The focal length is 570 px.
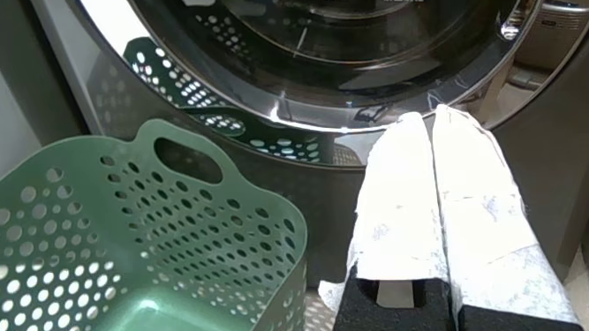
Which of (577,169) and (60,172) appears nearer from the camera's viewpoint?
(577,169)

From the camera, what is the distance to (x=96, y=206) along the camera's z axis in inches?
33.18

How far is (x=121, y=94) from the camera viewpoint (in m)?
0.718

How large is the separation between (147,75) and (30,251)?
0.965ft

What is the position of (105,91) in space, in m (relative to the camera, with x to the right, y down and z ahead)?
(-0.222, -0.089, 0.723)

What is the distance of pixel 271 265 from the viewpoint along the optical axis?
0.763 meters

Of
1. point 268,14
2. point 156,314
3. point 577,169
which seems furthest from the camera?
point 156,314

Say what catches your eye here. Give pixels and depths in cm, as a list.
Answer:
- green perforated laundry basket (108, 290): 91.6 cm

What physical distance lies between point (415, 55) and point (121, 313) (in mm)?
627

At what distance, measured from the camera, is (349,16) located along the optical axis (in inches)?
22.66

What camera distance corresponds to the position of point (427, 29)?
1.870 ft

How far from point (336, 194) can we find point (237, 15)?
0.272 meters

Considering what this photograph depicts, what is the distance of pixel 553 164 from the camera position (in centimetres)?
66.9

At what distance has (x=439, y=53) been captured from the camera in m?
0.587

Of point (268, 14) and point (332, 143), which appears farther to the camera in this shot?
point (332, 143)

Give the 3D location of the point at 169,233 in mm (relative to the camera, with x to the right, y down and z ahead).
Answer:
(-171, 94, 839)

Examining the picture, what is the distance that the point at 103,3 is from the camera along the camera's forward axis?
2.021ft

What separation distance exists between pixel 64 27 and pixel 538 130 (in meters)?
0.551
